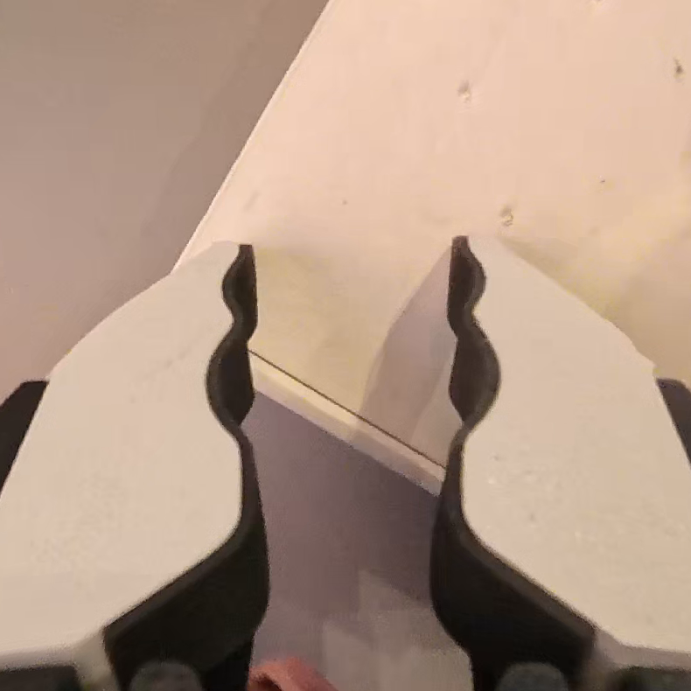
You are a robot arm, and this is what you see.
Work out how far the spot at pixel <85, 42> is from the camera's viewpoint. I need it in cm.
18.9 centimetres
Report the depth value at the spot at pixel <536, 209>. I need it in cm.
13.9 centimetres
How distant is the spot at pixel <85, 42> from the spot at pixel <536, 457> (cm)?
17.2 centimetres
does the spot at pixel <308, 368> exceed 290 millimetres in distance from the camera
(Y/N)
N
